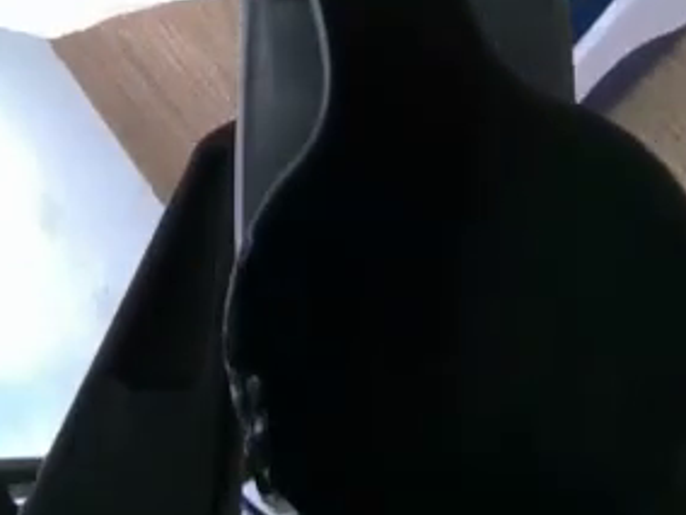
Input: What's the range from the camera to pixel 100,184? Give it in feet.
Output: 4.4
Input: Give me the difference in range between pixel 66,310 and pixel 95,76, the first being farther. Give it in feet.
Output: 3.5
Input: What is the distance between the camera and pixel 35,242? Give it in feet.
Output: 4.7
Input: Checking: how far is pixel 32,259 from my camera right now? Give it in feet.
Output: 4.7
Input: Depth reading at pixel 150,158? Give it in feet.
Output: 1.1
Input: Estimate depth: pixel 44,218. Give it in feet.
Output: 4.7
